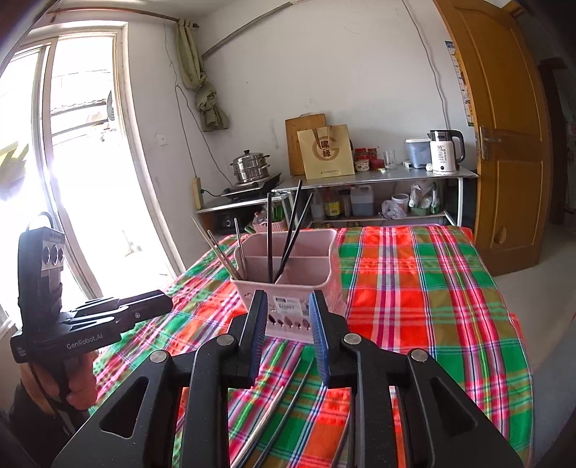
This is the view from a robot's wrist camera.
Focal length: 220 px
**Depth of the point at (392, 325) from the viewer, in m?**
About 0.29 m.

**How far off is the point at (365, 166) from whoever took this picture, in m?**
About 1.32 m.

**Going by depth from the camera, is the point at (333, 307) the nearer one relative to the point at (350, 291)?**
Yes.

**Need depth of the point at (320, 199) from the camera. Give it in m.**
About 1.56 m.

**If I'm looking through this camera, how far away is the point at (384, 125), in m?**
About 1.28 m.

**Checking: how far is the point at (350, 291) from the point at (333, 307), in m?**
About 0.11 m.

**I want to know how far the point at (228, 227) is from the camera. Give it in m.**
About 1.67 m.

